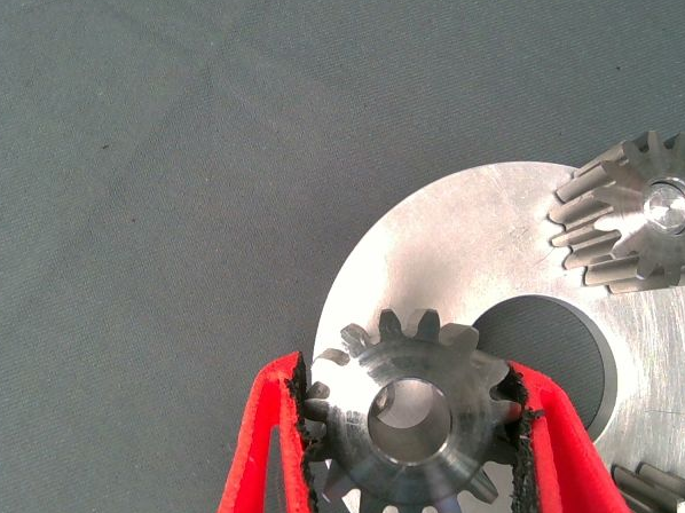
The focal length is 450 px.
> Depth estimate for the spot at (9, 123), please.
15.1 cm
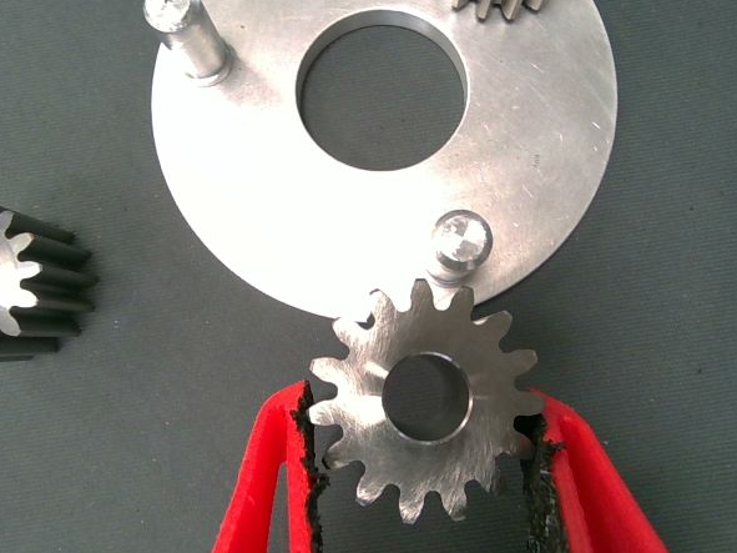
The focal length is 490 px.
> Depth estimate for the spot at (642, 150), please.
14.5 cm
